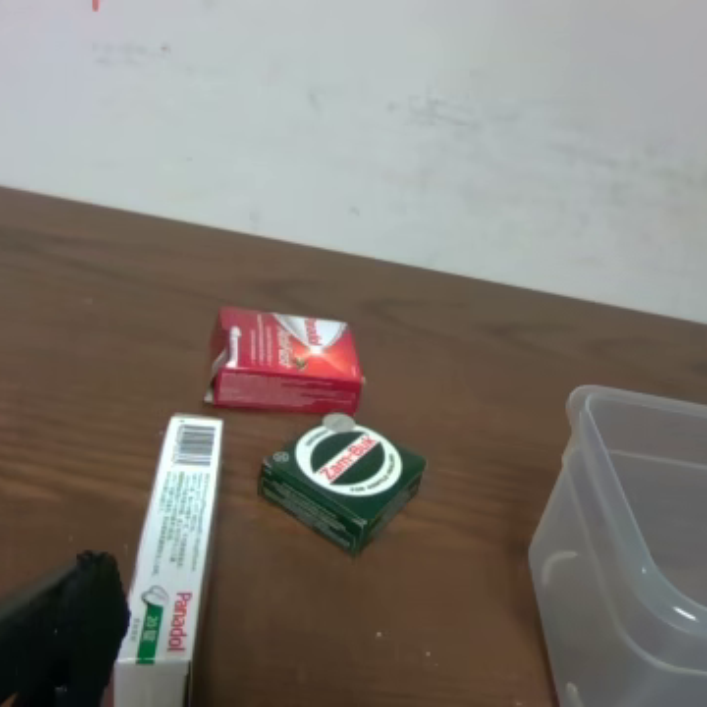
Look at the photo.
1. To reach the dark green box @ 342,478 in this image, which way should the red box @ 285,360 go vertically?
down
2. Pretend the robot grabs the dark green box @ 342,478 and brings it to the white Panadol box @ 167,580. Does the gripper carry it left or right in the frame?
left
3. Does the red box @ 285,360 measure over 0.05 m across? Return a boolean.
true
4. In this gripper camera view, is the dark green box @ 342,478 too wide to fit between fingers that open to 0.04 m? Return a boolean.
true
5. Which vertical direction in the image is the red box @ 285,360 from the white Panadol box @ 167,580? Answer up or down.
up
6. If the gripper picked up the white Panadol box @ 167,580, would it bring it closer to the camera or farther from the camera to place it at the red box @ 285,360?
farther
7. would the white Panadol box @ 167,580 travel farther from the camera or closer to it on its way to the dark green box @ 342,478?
farther
